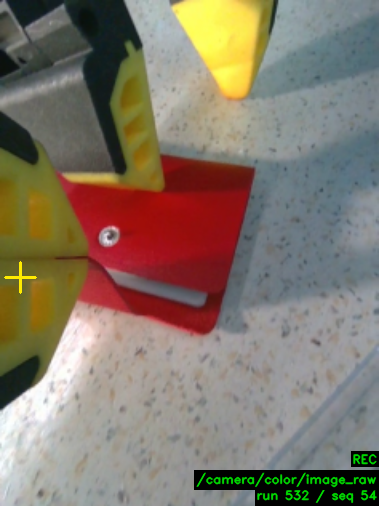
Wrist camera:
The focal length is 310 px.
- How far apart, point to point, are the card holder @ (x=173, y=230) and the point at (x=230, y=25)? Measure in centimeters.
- ~11.9 centimeters
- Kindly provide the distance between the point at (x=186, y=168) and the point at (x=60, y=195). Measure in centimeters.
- ~8.8 centimeters
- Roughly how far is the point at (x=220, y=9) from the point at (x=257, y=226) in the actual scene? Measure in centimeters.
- ~11.7 centimeters
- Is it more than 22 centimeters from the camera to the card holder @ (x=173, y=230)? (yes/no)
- no
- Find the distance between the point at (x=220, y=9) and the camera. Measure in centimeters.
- ~16.0 centimeters
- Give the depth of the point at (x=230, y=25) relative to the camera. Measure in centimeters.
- ~16.3 centimeters
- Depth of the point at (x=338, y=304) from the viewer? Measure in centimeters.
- ~12.5 centimeters
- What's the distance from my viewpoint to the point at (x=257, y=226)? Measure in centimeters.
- ~14.6 centimeters
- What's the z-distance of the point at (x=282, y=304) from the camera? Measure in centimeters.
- ~12.6 centimeters
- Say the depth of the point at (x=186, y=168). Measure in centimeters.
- ~15.2 centimeters
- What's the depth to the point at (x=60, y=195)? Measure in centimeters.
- ~7.3 centimeters
